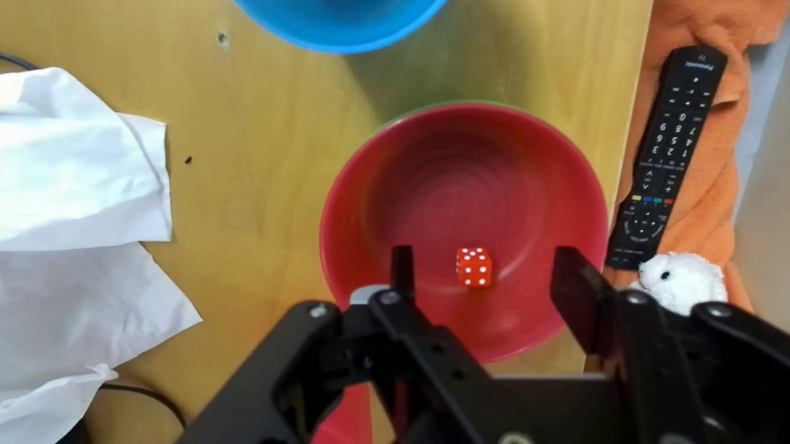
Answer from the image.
**Question:** If a gripper carried one of them right in front of its camera, which would leave less of the scene visible, the dice at x=473, y=259 or the remote at x=692, y=71? Format: JSON
**Answer:** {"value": "the remote"}

**Question:** To make space for a caption beside the remote at x=692, y=71, away from the dice at x=473, y=259, should the image be padded on the left or right edge? Format: JSON
**Answer:** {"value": "right"}

**Question:** If you need the shorter item, which of the remote at x=692, y=71 or the dice at x=473, y=259 should you not choose? Format: JSON
**Answer:** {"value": "the remote"}

**Question:** Going left to right through the image, is the dice at x=473, y=259 the first of the dice at x=473, y=259 and the remote at x=692, y=71 you would count? Format: JSON
**Answer:** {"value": "yes"}

**Question:** If the camera fired its flash, would the remote at x=692, y=71 catch less of that light than the dice at x=473, y=259? Format: JSON
**Answer:** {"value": "yes"}

